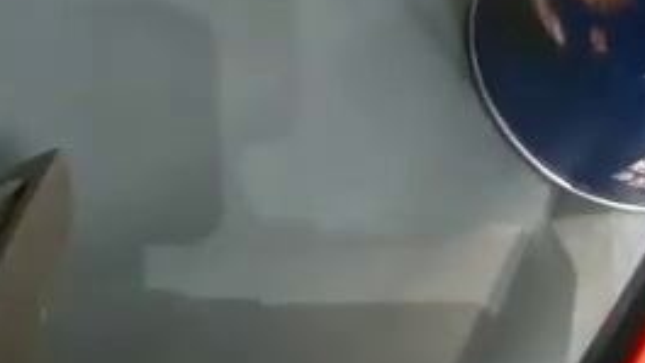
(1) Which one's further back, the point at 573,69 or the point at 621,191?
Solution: The point at 621,191
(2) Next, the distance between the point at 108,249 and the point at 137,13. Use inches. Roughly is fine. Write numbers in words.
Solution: Two inches
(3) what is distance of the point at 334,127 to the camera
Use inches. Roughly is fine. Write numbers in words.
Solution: Six inches
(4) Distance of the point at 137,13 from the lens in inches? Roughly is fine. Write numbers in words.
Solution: Six inches
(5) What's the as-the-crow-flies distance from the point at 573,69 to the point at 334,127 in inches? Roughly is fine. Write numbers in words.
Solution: Two inches
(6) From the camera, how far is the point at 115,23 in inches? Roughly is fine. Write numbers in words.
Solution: Six inches
